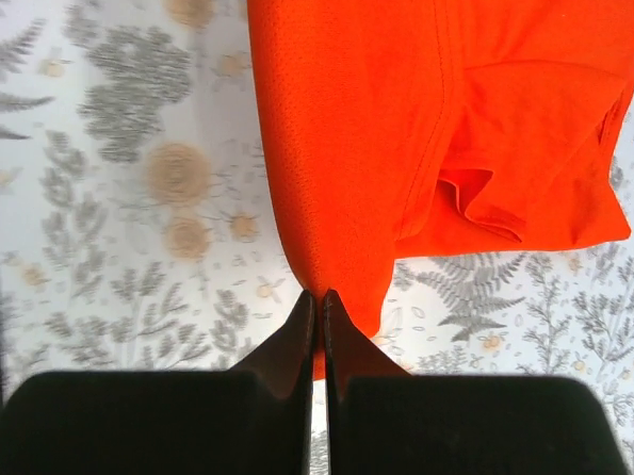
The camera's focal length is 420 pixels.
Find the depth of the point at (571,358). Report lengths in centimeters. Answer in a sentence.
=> The point at (571,358) lies at roughly 35.9cm from the camera.
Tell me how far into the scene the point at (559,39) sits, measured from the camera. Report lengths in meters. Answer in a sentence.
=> The camera is separated from the point at (559,39) by 0.288m.
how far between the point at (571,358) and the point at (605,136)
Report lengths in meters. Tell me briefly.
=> Straight-line distance, the point at (571,358) to the point at (605,136): 0.189m.
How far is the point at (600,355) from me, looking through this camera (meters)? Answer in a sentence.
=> The estimated depth of the point at (600,355) from the camera is 0.365m.
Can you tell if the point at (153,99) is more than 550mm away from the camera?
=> no
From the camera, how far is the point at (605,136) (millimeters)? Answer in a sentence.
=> Relative to the camera, the point at (605,136) sits at a depth of 314mm.
